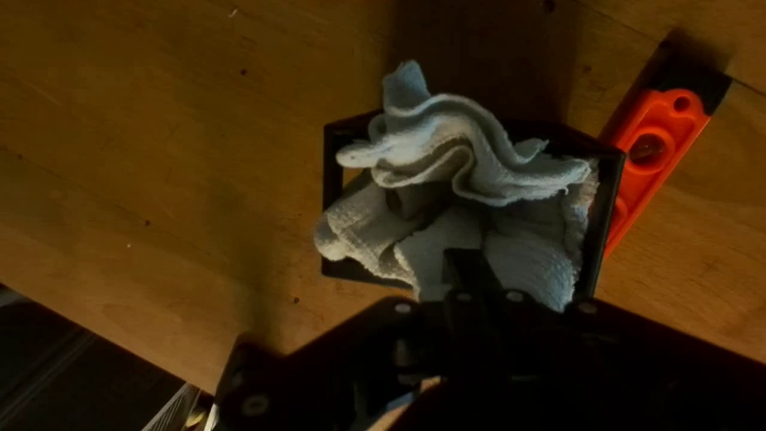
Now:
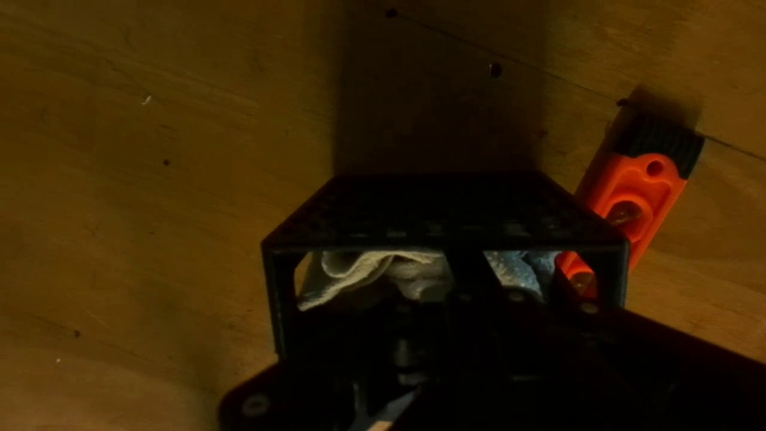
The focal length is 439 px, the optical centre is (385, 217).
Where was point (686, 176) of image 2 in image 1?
[710, 113]
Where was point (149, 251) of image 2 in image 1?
[219, 153]
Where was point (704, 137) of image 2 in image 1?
[732, 80]
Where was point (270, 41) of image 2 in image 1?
out of view
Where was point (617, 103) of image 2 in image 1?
[660, 44]
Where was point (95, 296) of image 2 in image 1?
[167, 190]
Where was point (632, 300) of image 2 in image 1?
[648, 235]
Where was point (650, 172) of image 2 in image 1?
[676, 107]
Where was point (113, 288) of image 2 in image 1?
[184, 184]
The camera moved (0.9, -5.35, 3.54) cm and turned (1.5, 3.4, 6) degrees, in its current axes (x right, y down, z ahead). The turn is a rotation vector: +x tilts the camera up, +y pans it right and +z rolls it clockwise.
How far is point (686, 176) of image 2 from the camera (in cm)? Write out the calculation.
Match in image 1: (710, 113)
Lens distortion: small
Without the rotation = (710, 113) rotated by (-1.5, -3.4, -6) degrees = (658, 98)
Disparity in y = 98 - 176 = -78 px
Pixels from centre = 98 - 217 = -119 px
Depth = (focal length * move down - pixels from centre * move ahead) / disparity = (439 * (-5.35) - (-119) * 3.54) / (-78) = (-2348.65 - (-421.26)) / (-78) = -1927.39 / (-78) = 24.7 cm
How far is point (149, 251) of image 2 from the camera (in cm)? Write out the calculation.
Match in image 1: (219, 153)
Lens distortion: small
Without the rotation = (219, 153) rotated by (-1.5, -3.4, -6) degrees = (184, 183)
Disparity in y = 183 - 251 = -68 px
Pixels from centre = 183 - 217 = -34 px
Depth = (focal length * move down - pixels from centre * move ahead) / disparity = (439 * (-5.35) - (-34) * 3.54) / (-68) = (-2348.65 - (-120.36)) / (-68) = -2228.29 / (-68) = 32.8 cm
